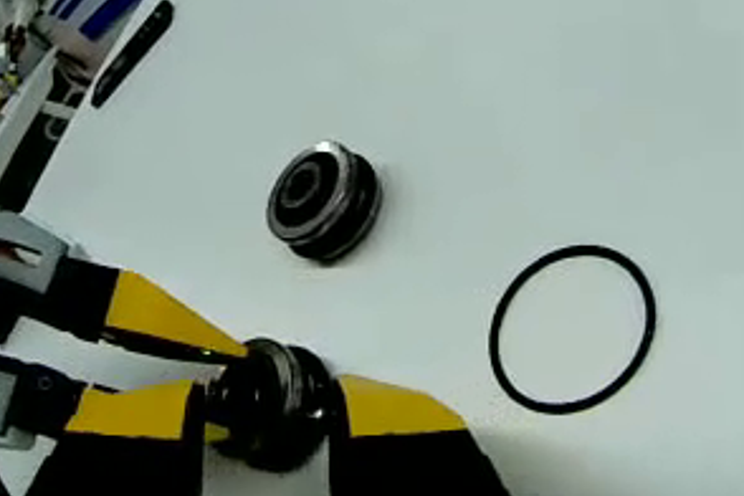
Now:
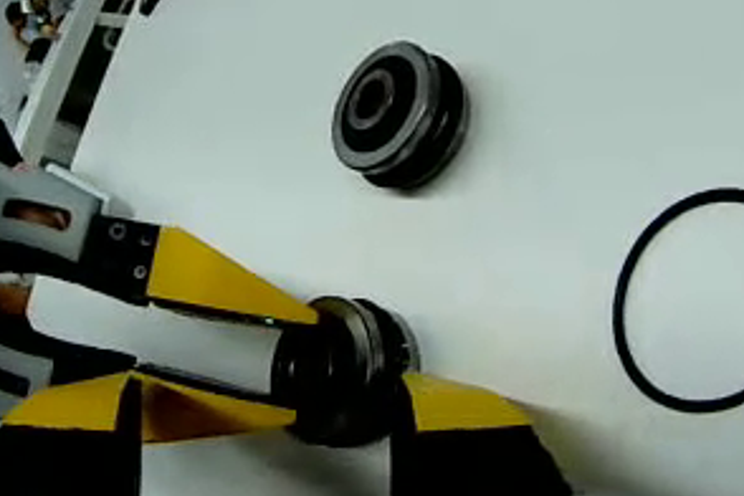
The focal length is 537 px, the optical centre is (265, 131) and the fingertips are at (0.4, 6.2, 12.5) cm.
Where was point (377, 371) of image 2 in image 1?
[295, 402]
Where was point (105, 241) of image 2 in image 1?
[69, 278]
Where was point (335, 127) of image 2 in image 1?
[269, 206]
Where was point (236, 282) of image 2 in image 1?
[183, 319]
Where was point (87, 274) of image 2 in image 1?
[48, 307]
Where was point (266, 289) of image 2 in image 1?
[208, 328]
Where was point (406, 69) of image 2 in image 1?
[331, 163]
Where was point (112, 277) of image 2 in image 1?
[72, 310]
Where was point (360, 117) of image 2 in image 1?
[291, 199]
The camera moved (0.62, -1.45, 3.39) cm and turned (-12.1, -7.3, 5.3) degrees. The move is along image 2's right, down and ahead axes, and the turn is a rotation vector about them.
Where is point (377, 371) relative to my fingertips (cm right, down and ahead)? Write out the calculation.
In image 1: (295, 402)
Lens distortion: significant, but it mostly cancels in the depth
Without the rotation = (295, 402) rotated by (12.1, 7.3, -5.3) degrees = (378, 268)
Parallax in y = 268 - 371 = -103 px
Pixels from centre = 268 - 131 = 137 px
Depth = (focal length * move down - pixels from centre * move ahead) / parallax = (537 * (-1.45) - 137 * 3.39) / (-103) = (-778.65 - 464.43) / (-103) = -1243.08 / (-103) = 12.1 cm
Right of the camera: about 2.7 cm
Down from the camera: about 5.9 cm
From the fingertips = (right, down, depth) - fingertips = (2.7, 5.9, 12.1) - (0.4, 6.2, 12.5) = (2.3, -0.3, -0.4) cm
Between the fingers? maybe
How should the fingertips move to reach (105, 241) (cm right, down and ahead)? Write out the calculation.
In image 1: (69, 278)
Lens distortion: too large to triangulate
Depth by eye: about 14.4 cm
Right of the camera: about -4.5 cm
Down from the camera: about 3.1 cm
From the fingertips = (right, down, depth) - fingertips = (-4.5, 3.1, 14.4) - (0.4, 6.2, 12.5) = (-4.9, -3.1, 1.9) cm
Between the fingers? no
